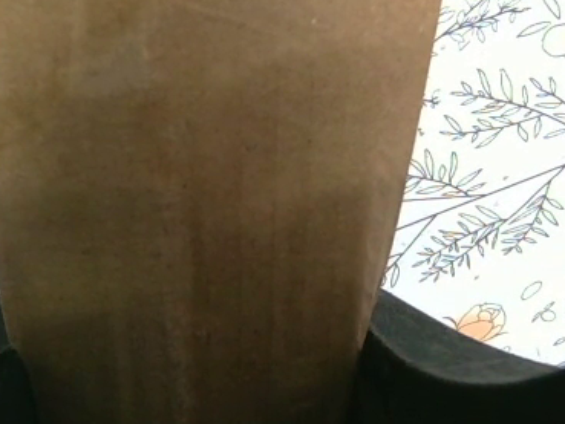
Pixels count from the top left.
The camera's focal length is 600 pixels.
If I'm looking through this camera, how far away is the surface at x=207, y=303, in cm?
About 7.8cm.
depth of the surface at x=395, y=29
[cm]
About 7.0cm.
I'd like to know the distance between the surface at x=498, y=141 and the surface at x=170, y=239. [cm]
About 13.4cm.
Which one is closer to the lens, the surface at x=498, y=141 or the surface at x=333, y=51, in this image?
The surface at x=333, y=51.
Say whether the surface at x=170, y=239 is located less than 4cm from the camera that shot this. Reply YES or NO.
NO.
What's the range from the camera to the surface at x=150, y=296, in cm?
About 7.6cm.
